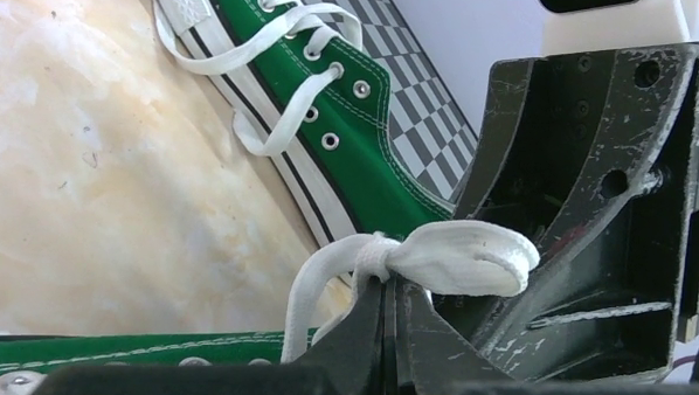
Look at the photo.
**What is the depth value of the surface at (269, 234)? In centimetres, please.**
Approximately 26.0cm.

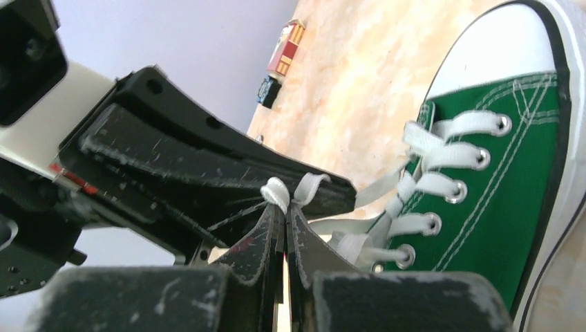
**What is the depth value of the surface at (450, 78)? In centimetres, please.**
Approximately 16.2cm.

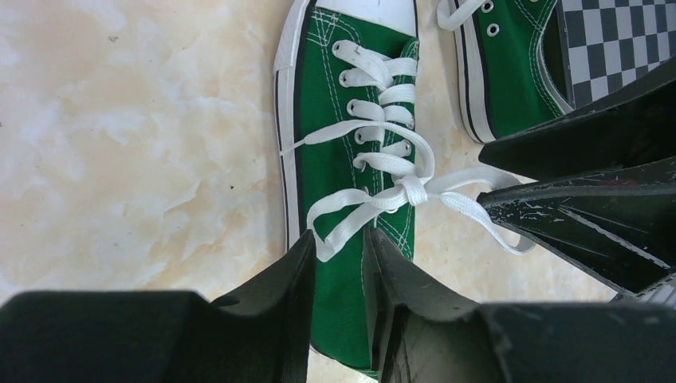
**What is the depth value of the surface at (206, 275)? In centimetres, please.**
Approximately 20.0cm.

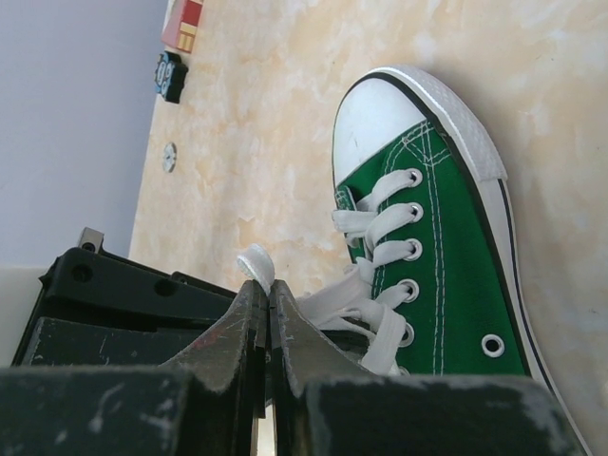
**What is the depth value of the surface at (355, 162)? In centimetres, please.**
Approximately 21.5cm.

